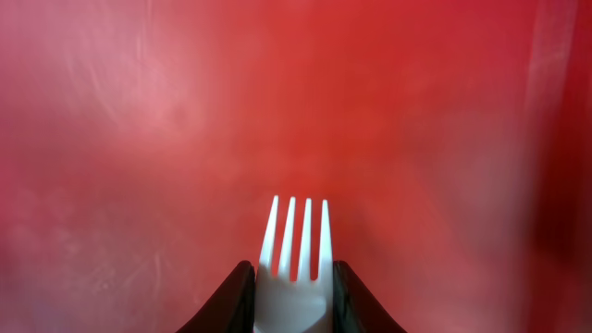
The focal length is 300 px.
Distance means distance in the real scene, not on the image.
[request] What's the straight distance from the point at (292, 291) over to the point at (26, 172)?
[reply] 11.8 cm
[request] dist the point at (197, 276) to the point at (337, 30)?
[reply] 11.0 cm
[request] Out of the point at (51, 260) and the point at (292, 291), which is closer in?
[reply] The point at (292, 291)
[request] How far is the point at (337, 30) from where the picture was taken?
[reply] 10.9 cm
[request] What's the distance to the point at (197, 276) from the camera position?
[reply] 12.2 cm
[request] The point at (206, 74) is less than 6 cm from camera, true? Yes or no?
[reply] No
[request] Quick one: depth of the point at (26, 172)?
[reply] 12.0 cm
